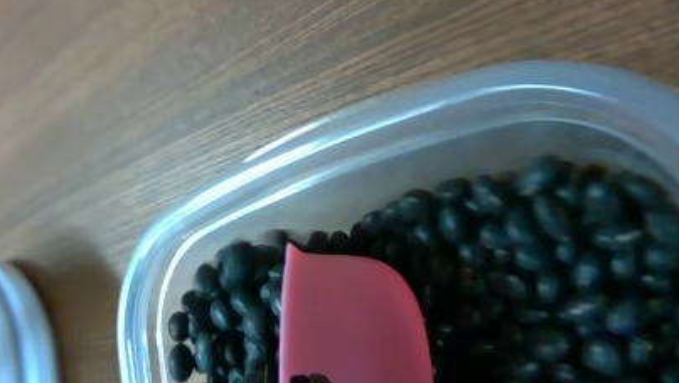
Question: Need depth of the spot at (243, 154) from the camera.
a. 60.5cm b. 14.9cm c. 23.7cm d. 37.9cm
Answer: c. 23.7cm

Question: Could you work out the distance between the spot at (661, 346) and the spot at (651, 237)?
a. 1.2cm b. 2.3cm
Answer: b. 2.3cm

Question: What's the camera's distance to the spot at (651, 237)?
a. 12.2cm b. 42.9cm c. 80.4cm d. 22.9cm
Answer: a. 12.2cm

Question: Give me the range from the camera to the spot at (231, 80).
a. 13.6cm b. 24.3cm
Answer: b. 24.3cm

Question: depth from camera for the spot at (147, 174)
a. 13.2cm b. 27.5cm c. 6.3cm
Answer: b. 27.5cm

